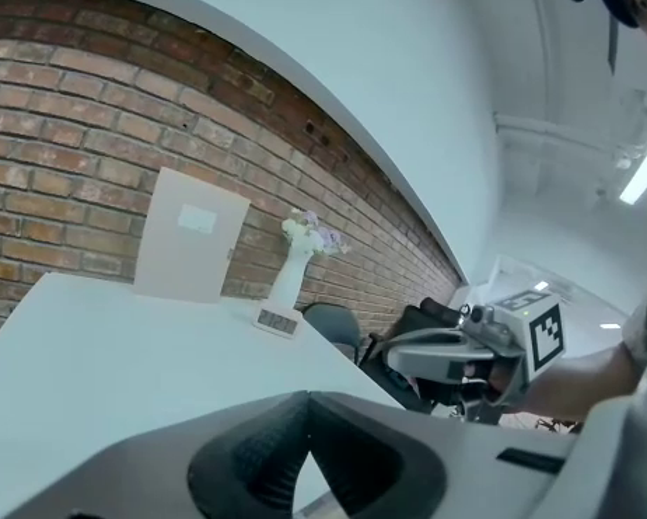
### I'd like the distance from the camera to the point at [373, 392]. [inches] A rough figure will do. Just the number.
19

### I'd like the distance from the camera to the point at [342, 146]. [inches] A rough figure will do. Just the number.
31

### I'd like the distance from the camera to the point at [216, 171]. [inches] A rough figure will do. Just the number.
21

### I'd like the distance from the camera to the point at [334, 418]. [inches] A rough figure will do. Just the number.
3

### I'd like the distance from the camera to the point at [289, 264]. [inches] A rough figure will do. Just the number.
27

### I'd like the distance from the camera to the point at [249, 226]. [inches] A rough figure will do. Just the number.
26

